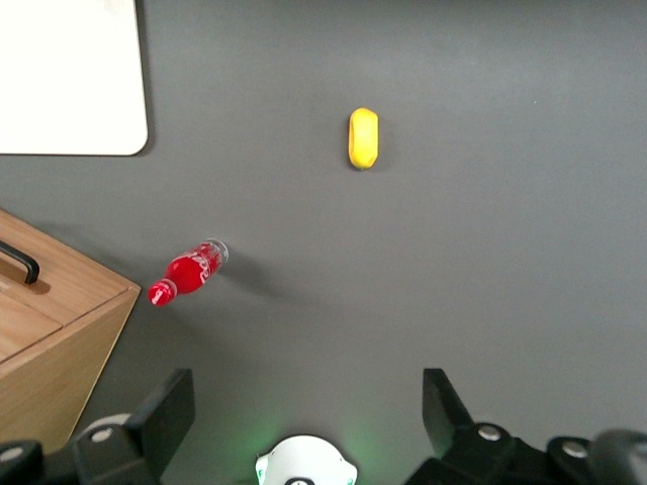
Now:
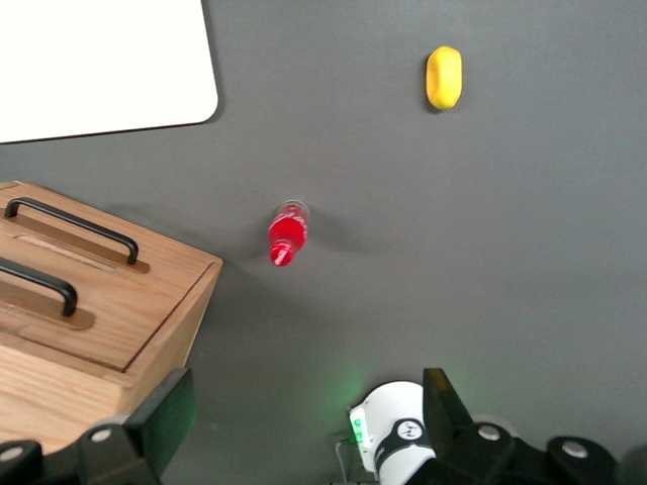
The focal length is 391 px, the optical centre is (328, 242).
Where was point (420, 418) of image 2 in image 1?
[313, 477]
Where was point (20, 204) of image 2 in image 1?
out of view
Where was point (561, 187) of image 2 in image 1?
[484, 258]
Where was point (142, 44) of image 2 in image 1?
[82, 78]
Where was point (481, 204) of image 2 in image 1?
[401, 265]
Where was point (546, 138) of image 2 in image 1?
[469, 207]
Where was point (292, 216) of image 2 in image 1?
[193, 256]
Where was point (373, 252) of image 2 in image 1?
[289, 299]
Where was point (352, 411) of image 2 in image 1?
[258, 460]
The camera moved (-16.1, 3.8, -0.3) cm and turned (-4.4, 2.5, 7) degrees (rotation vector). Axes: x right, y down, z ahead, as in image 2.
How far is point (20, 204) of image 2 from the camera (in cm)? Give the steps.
Match in image 1: out of view, so can't triangulate
Depth by eye ≈ 52.1 cm
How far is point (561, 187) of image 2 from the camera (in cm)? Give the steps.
Match in image 1: (484, 258)
Lens distortion: small
With the camera's turn undone = (484, 258) rotated by (4.4, -2.5, -7) degrees = (464, 210)
Shift in x = 464 - 561 = -97 px
Pixels from centre = 464 - 328 = 136 px
Depth = (focal length * move right - pixels from centre * move ahead) / shift = (391 * (-16.1) - 136 * (-0.3)) / (-97) = (-6295.1 - (-40.8)) / (-97) = -6254.3 / (-97) = 64.5 cm
